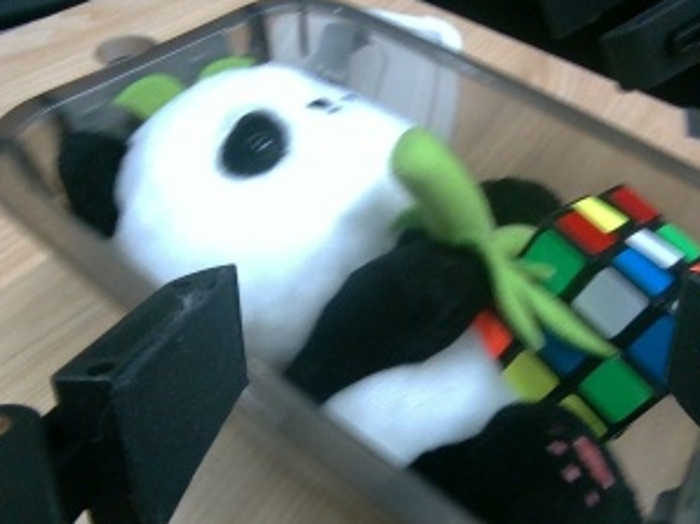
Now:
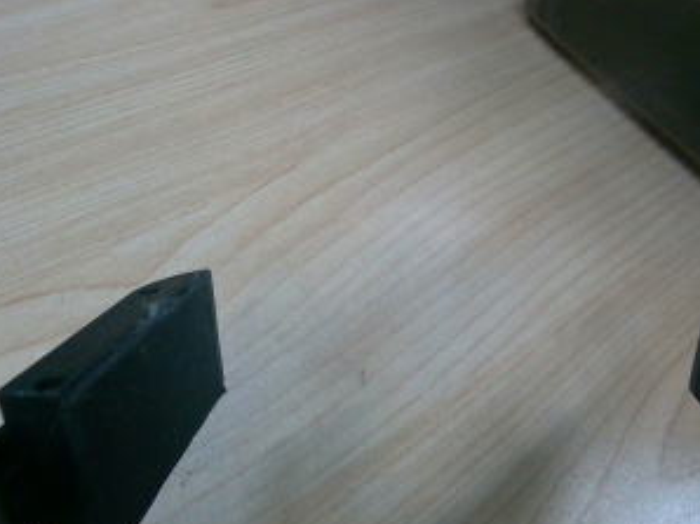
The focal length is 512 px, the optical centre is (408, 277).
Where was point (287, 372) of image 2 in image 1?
out of view
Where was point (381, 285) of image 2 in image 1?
out of view
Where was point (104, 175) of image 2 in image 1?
out of view
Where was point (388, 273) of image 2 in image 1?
out of view
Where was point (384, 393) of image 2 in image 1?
out of view
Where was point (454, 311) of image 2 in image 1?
out of view
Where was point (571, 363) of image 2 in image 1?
out of view
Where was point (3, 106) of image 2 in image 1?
out of view
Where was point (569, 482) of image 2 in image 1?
out of view
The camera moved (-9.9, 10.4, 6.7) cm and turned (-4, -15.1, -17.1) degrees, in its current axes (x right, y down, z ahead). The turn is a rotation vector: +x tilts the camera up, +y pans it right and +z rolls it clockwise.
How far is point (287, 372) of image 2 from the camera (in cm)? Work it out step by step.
In image 1: out of view, so can't triangulate
Depth: about 12.8 cm
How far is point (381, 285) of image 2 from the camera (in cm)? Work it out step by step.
In image 1: out of view, so can't triangulate
Depth: about 14.2 cm
